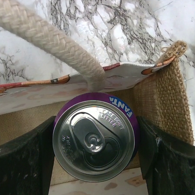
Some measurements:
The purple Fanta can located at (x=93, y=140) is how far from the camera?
111 mm
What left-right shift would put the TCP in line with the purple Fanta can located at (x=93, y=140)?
Left: 1 mm
